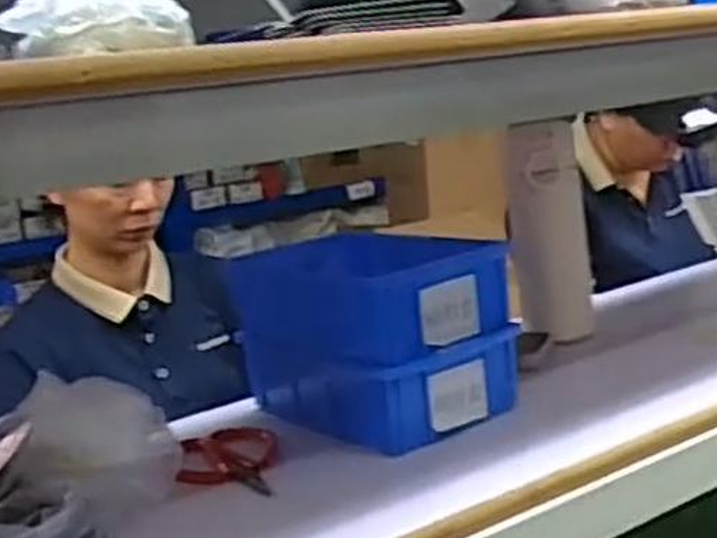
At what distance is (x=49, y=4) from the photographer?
1.481 feet

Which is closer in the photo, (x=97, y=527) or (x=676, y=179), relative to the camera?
(x=97, y=527)

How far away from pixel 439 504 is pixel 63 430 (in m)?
0.245

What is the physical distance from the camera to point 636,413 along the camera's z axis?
2.386 feet

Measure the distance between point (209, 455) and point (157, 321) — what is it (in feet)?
2.100

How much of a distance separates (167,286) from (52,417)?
2.603ft

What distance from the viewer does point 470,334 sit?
67.9cm

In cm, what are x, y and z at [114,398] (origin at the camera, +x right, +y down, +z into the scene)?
(-13.5, 7.2, 54.6)

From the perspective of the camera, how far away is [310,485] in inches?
24.68

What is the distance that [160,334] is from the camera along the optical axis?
1288 millimetres

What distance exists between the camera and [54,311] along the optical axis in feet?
4.173

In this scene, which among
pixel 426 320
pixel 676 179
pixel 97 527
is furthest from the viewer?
pixel 676 179

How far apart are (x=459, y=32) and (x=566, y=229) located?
38.8 cm

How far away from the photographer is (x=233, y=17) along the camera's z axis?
96.4 cm

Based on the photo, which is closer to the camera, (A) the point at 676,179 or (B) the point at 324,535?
(B) the point at 324,535

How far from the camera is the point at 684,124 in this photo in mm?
1530

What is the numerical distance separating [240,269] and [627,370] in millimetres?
322

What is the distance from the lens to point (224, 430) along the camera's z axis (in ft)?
2.307

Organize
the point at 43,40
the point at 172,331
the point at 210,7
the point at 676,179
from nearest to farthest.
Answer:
the point at 43,40 → the point at 210,7 → the point at 172,331 → the point at 676,179

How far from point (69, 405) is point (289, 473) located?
0.166 metres

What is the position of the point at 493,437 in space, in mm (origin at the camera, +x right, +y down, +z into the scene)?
(96, 119, 705)

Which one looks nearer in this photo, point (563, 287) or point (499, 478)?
point (499, 478)

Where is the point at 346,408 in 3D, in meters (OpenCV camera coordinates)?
(-0.008, 0.097, 0.684)
